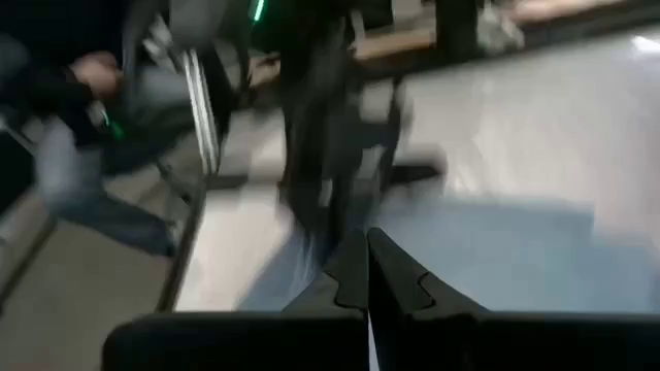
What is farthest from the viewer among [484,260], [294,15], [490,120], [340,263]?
[490,120]

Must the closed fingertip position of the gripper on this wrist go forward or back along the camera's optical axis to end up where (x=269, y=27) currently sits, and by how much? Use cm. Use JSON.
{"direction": "forward", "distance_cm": 9.0}

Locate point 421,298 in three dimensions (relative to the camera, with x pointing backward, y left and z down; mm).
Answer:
(-63, -16, 21)

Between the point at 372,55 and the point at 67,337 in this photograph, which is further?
the point at 67,337

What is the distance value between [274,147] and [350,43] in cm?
23.6

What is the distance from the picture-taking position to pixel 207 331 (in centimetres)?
3.4

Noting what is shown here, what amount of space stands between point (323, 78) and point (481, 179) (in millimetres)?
208

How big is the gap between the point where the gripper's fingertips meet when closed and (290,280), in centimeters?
22.7

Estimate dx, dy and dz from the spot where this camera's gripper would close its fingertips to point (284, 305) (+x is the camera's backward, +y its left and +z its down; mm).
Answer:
(-193, 56, 89)

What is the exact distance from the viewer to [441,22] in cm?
46.2

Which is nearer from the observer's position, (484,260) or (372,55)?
(484,260)

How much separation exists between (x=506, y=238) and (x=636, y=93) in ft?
0.83

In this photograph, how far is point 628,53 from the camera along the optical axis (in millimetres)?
421

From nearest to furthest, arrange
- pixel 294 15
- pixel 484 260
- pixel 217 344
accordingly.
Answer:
pixel 217 344 → pixel 294 15 → pixel 484 260

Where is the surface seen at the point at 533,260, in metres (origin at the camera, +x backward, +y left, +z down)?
(-0.277, -0.167, 0.061)

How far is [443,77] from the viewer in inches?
18.76

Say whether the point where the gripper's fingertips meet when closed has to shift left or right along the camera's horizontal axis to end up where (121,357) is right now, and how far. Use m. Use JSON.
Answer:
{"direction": "left", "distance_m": 0.033}

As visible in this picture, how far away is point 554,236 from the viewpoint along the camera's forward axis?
11.27 inches

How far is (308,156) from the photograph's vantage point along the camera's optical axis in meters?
0.22

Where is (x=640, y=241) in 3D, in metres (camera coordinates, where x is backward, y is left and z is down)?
(-0.265, -0.247, 0.044)

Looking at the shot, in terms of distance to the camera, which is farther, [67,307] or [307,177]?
[67,307]

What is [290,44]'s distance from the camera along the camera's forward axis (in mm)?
215

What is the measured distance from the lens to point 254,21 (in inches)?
7.47

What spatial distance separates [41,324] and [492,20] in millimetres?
1995

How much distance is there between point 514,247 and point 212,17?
0.949 feet

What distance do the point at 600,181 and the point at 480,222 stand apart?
119mm

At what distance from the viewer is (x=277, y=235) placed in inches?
14.02
